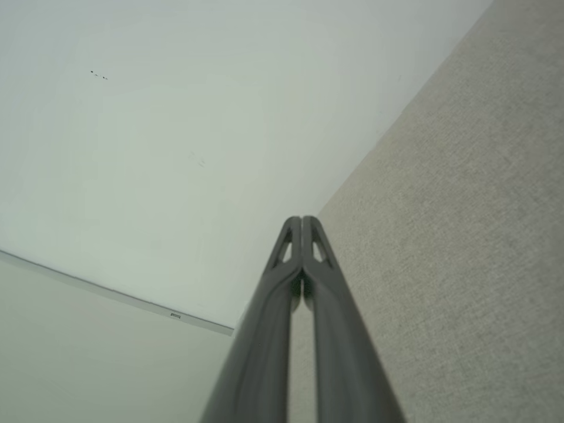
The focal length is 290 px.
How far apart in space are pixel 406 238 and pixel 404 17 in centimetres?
41.9

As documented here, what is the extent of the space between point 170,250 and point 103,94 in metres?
0.46

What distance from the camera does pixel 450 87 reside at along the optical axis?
0.29m

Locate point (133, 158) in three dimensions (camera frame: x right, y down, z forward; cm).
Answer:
(-36.1, -12.8, 71.6)

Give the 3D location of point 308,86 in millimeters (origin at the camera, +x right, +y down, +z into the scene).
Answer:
(51, -244, 553)

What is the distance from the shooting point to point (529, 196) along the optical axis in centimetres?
16.6

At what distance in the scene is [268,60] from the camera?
536 millimetres

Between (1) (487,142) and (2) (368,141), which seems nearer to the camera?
(1) (487,142)

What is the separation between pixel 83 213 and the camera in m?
0.85

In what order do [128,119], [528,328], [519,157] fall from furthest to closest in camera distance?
[128,119] > [519,157] > [528,328]

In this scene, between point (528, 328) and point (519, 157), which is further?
point (519, 157)

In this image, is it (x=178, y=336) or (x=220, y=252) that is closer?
(x=220, y=252)

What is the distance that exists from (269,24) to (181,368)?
1118mm

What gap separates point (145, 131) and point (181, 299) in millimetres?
651

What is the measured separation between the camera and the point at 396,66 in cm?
50.8

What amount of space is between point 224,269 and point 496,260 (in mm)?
834

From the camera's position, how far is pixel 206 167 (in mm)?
698

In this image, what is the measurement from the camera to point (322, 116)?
1.911 feet

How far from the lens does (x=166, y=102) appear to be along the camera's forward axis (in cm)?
61.7

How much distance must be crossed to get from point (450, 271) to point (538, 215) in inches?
2.58

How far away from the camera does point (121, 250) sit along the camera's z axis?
36.86 inches

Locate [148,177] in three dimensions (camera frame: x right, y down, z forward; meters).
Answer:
(-0.335, -0.086, 0.744)

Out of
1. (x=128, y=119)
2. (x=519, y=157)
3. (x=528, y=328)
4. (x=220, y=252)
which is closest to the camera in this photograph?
(x=528, y=328)
